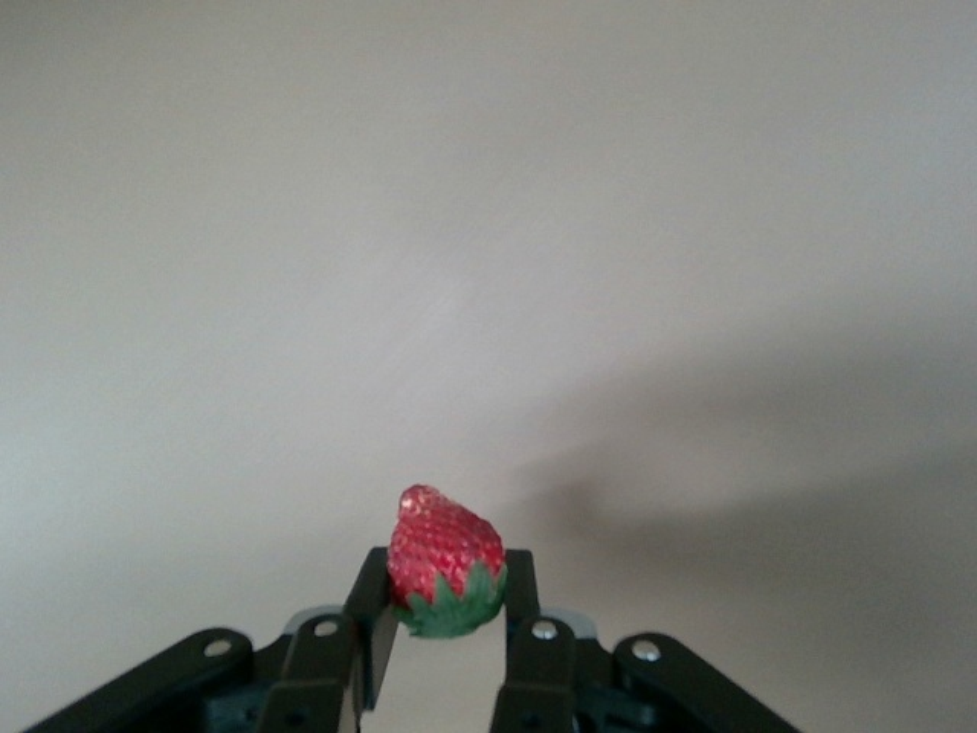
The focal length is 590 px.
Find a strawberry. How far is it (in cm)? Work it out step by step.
Position in the image: (446, 556)
Edge pixels: (447, 497), (447, 637)
Span in pixels = 637 - 497 = 140 px
Actual span: about 3.4 cm
Distance = focal length * actual span / span in pixels = 590 * 3.4 / 140 = 14.3 cm
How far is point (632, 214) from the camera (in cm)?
22.4
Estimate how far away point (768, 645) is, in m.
0.221
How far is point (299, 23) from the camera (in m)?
0.249
